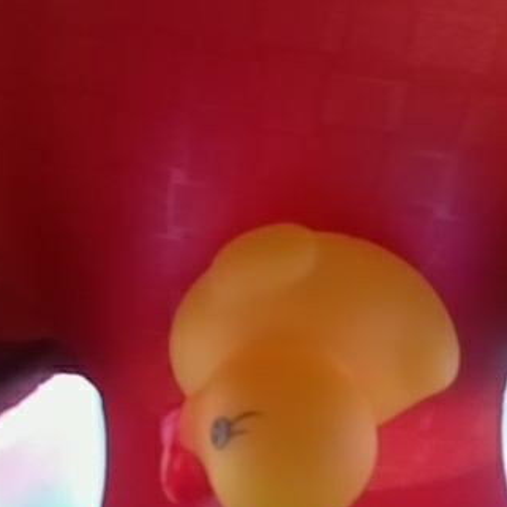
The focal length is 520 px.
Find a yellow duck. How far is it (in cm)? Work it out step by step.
Pixel: (311, 334)
Edge pixels: (207, 473), (389, 251)
Size in the image = √((389 - 207)² + (473 - 251)²) = 287 px
True size ≈ 3.2 cm
Depth = focal length · true size / size in the image = 520 · 3.2 / 287 = 5.8 cm
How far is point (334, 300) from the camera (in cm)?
5.8
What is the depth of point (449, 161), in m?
0.07
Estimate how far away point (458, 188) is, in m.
0.07
